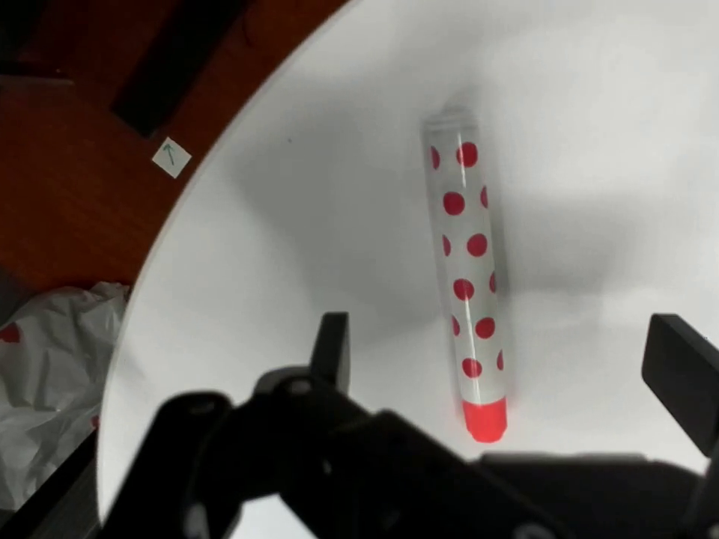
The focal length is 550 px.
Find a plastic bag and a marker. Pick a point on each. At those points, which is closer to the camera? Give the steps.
Plastic bag: pixel (36, 404), depth ≈ 83.2 cm
Marker: pixel (469, 277), depth ≈ 20.2 cm
Compare the depths: 20.2 < 83.2
Answer: marker
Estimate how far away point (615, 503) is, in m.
0.085
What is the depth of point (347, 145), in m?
0.194
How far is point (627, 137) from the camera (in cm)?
19.0
